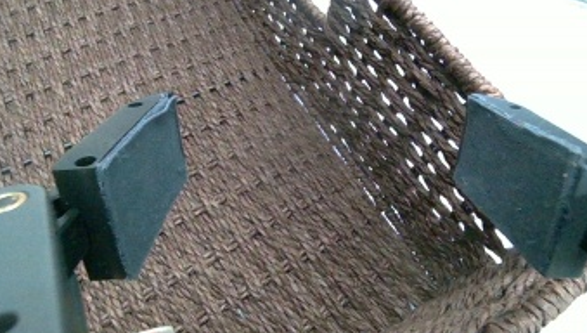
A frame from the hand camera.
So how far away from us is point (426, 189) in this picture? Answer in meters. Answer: 0.185 m from the camera.
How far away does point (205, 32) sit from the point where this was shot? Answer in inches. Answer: 11.1 in.
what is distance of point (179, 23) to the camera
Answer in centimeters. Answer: Estimated at 28.5 cm.
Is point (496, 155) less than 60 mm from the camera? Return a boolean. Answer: False
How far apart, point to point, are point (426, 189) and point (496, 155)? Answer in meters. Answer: My estimate is 0.096 m.
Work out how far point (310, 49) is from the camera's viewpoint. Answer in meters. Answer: 0.230 m.
